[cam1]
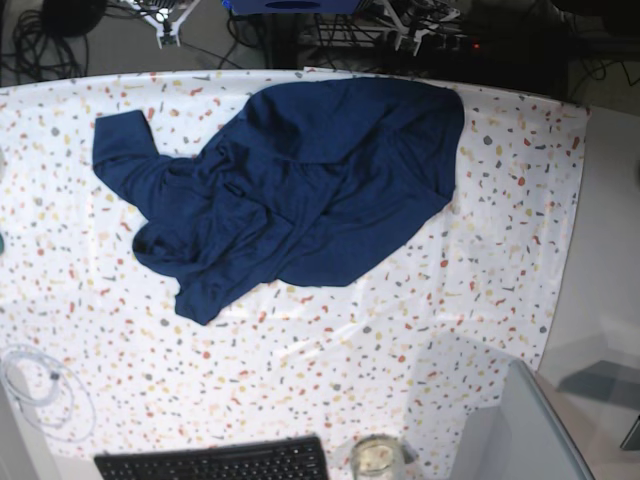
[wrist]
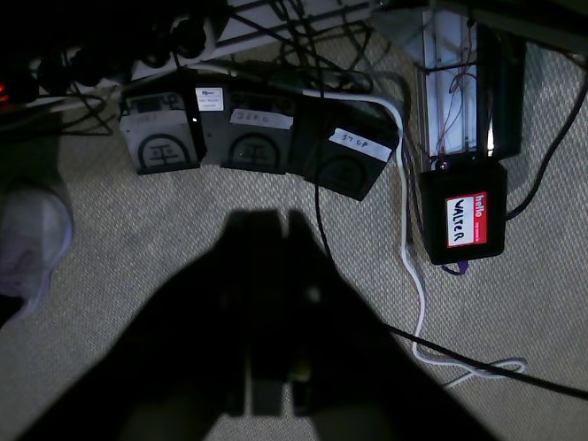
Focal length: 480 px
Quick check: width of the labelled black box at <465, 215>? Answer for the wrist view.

Probably around 4.3 inches.

